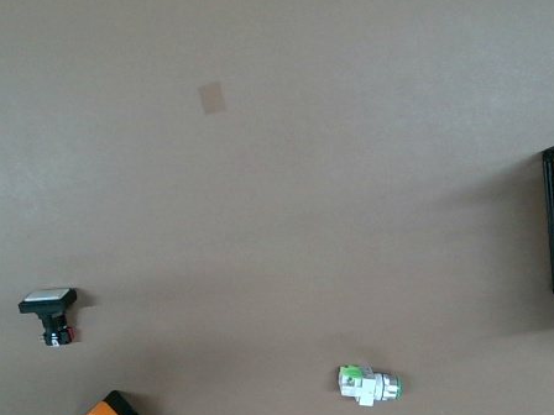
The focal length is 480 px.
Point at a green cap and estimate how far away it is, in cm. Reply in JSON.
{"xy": [370, 384], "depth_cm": 50.0}
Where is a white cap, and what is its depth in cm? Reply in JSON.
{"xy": [50, 309], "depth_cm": 50.7}
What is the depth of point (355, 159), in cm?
49.9
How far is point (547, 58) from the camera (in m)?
0.474
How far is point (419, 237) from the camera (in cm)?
51.0
